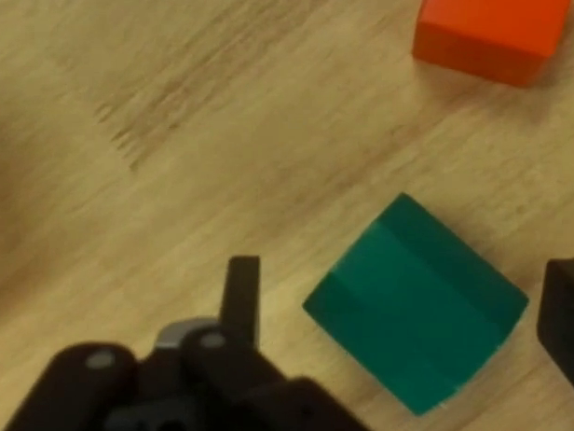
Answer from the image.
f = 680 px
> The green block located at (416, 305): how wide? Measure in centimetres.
around 3.7 centimetres
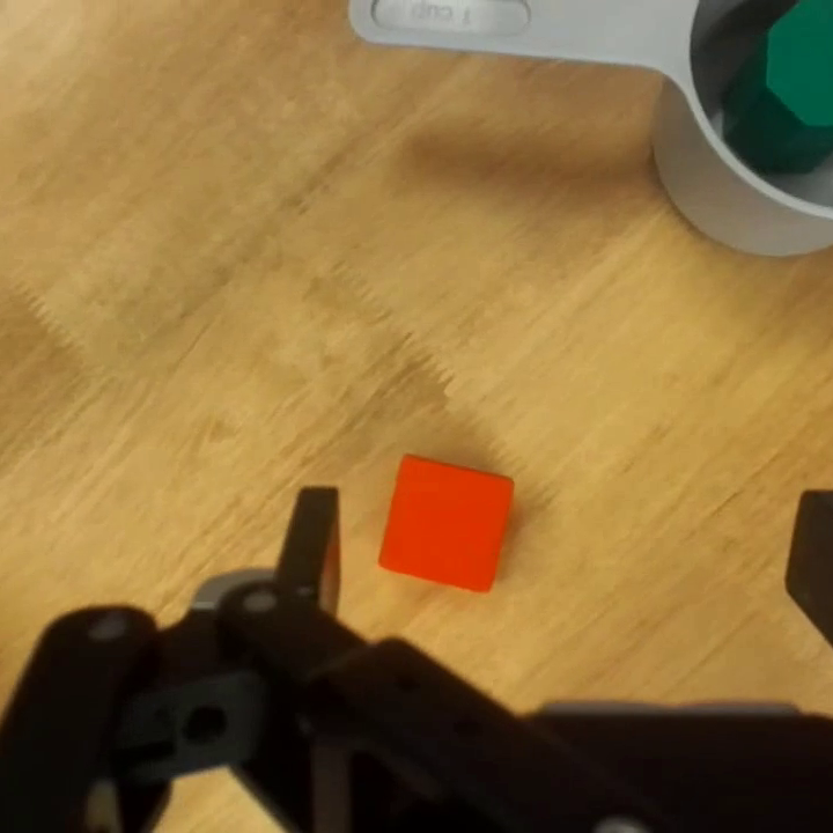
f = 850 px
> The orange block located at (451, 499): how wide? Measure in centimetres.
around 3.2 centimetres
